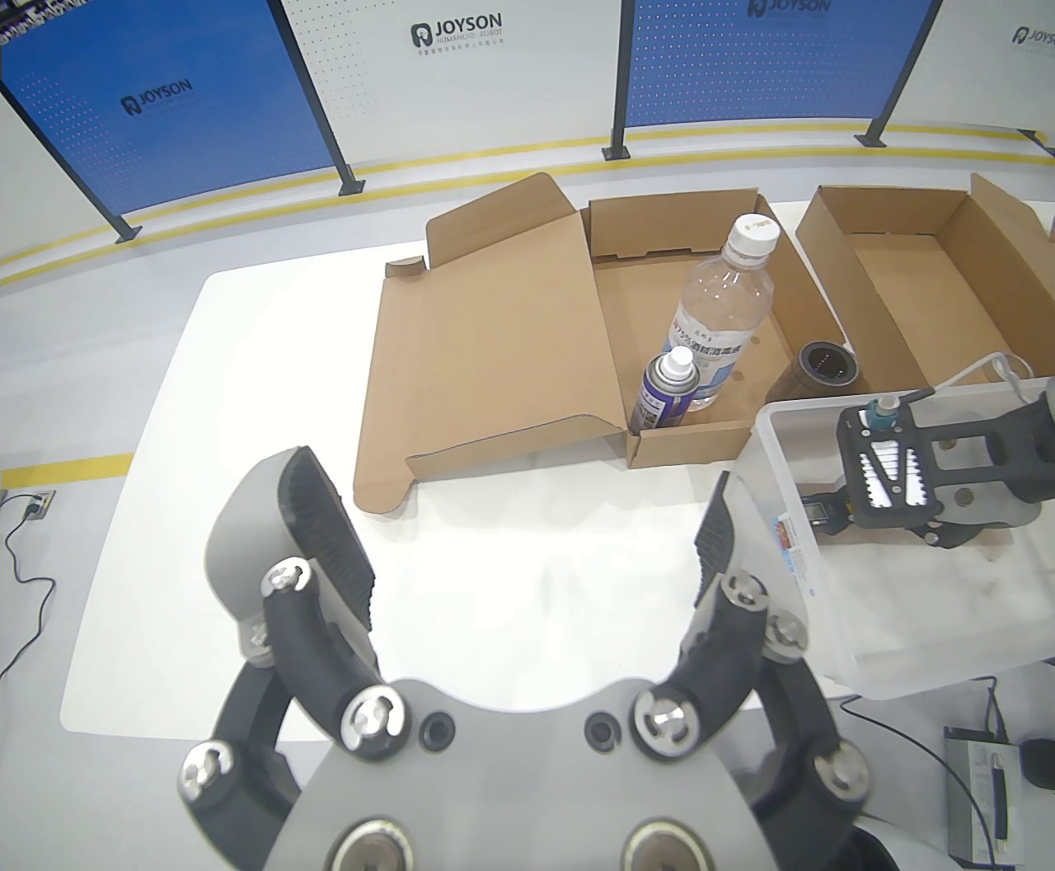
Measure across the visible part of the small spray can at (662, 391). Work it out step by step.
Real size ≈ 4.0 cm
Edge pixels: (642, 385), (691, 400)
Size in the image = √((691 − 642)² + (400 − 385)²) = 51 px
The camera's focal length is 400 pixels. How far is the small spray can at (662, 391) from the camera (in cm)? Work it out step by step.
Depth = focal length × real size / size in the image = 400 × 4.0 / 51 = 31.4 cm
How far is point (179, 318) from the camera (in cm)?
180.7
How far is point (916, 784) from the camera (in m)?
0.740
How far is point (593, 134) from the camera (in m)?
2.074
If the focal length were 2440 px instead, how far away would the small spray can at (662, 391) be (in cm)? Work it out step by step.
Depth = focal length × real size / size in the image = 2440 × 4.0 / 51 = 191.4 cm
